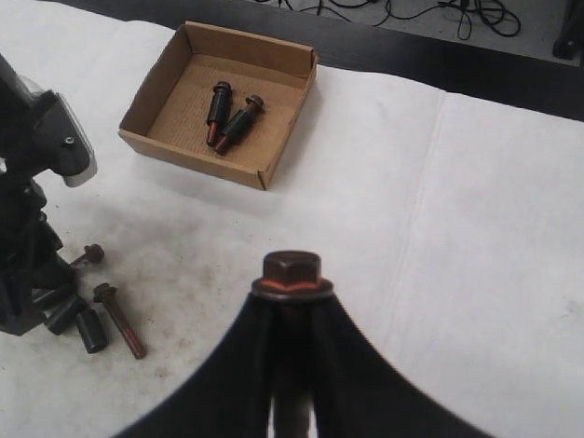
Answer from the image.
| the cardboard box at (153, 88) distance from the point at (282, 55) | 5.6 inches |
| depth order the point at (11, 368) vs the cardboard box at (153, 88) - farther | the cardboard box at (153, 88) |
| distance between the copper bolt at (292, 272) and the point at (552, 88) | 18.5 inches |
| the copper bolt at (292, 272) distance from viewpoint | 4.5 inches |
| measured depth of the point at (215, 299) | 16.3 inches |
